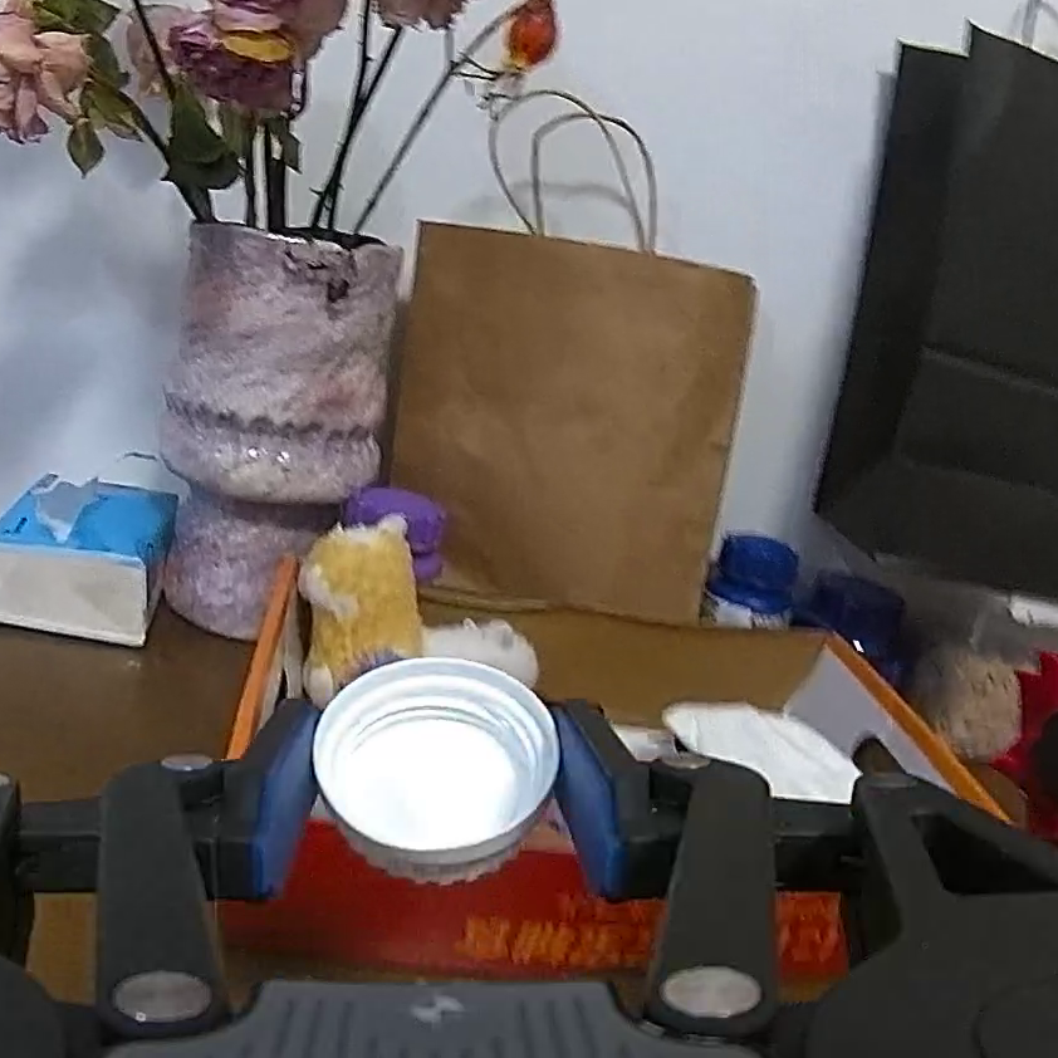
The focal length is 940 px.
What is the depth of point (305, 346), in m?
0.485
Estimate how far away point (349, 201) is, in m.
0.580
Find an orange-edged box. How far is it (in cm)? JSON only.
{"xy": [525, 920], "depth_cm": 30.2}
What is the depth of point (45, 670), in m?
0.465
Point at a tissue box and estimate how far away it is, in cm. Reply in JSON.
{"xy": [72, 563], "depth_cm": 49.0}
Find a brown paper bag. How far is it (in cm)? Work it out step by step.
Position in the image: (568, 382)
Edge pixels: (399, 400), (729, 447)
Apparent size = sqrt((729 - 399)^2 + (447 - 400)^2) = 333 px
Actual size: about 19.9 cm
Distance = focal length * actual size / apparent size = 940 * 19.9 / 333 = 56.2 cm
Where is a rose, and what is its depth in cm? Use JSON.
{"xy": [16, 69], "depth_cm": 36.5}
